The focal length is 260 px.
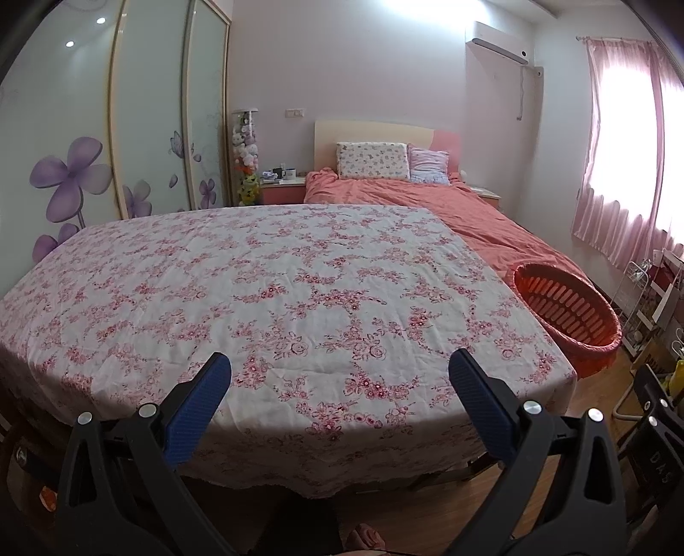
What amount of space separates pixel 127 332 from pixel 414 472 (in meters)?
0.384

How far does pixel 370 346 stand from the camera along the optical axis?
0.256 meters

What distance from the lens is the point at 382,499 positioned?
62.0cm

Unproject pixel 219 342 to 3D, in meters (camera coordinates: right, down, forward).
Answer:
(-0.124, 0.065, 0.246)

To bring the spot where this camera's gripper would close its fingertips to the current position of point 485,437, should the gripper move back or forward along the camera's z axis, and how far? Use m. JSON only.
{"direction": "back", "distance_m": 0.059}

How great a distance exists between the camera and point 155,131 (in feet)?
3.541

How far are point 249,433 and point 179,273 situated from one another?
0.938 ft

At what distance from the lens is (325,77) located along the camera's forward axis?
197.6 centimetres

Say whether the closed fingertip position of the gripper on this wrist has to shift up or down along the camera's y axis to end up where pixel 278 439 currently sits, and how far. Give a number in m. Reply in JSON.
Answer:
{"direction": "down", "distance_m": 0.092}

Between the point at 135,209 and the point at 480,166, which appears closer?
the point at 135,209

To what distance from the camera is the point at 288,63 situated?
186.5 cm

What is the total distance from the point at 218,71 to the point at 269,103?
0.638 meters

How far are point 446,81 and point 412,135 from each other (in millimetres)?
802

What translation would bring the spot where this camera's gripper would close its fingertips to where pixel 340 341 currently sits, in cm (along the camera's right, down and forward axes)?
(0.0, 2.8, 13.0)

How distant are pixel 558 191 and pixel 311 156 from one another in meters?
2.730

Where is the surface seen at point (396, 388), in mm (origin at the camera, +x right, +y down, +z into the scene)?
(48, 95, 213)

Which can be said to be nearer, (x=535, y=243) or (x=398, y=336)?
(x=398, y=336)

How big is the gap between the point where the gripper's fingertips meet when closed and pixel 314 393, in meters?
0.100

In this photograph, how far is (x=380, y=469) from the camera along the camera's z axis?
0.724ft

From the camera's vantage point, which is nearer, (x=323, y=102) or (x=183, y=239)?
(x=183, y=239)

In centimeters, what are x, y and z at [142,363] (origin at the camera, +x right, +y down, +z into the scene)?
(-20.5, 8.7, 20.6)

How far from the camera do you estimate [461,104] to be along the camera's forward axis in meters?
2.147

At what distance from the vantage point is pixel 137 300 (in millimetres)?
291

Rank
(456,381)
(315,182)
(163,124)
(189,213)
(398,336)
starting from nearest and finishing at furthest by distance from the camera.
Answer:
(456,381)
(398,336)
(189,213)
(163,124)
(315,182)

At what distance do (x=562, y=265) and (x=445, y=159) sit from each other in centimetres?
174.7

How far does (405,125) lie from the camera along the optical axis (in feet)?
7.286

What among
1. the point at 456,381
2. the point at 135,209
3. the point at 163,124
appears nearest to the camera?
the point at 456,381
